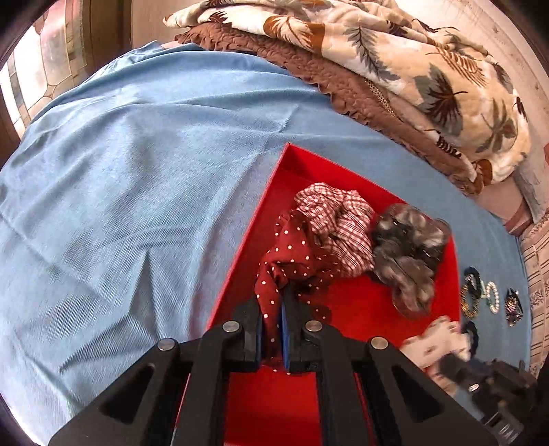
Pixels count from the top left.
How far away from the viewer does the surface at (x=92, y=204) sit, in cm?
Maybe 14 centimeters.
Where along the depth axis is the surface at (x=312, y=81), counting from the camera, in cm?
31 centimeters or so.
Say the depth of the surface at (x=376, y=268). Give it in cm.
Approximately 15 centimeters.
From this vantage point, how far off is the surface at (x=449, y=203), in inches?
Close to 12 inches.
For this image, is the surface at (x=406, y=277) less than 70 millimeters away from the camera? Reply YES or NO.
NO
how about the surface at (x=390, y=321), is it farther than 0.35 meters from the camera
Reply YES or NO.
NO
